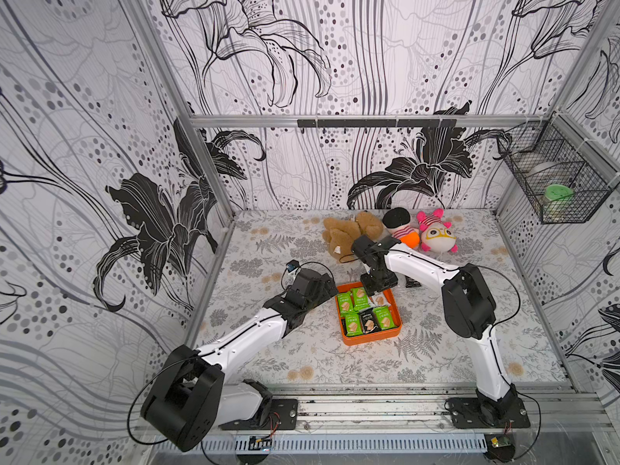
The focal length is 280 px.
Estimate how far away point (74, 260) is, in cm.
57.1
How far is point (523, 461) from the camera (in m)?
0.682
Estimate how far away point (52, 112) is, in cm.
51.9
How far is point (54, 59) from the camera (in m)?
0.521
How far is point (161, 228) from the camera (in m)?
0.824
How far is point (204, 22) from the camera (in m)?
0.740
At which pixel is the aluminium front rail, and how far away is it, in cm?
(366, 407), 76.8 cm
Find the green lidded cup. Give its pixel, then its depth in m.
(555, 208), 0.833 m
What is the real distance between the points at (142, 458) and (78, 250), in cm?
53.3
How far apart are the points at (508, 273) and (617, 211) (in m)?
0.389
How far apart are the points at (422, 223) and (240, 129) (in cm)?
76.0
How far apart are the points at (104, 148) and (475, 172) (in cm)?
116.2
